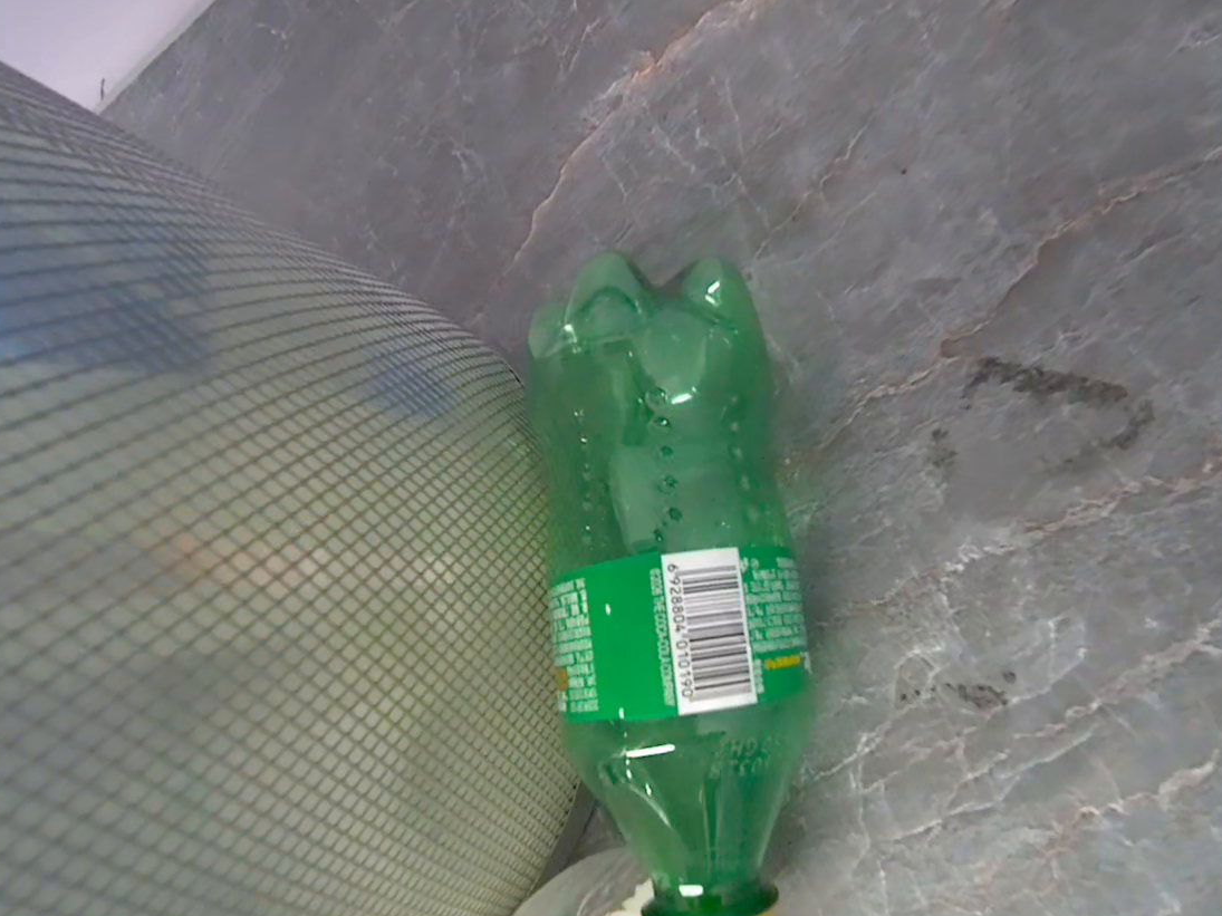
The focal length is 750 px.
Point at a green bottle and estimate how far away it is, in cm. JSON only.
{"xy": [651, 375], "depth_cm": 17.2}
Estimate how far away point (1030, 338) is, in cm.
18.5
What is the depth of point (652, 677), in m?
0.157
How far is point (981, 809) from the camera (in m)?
0.183
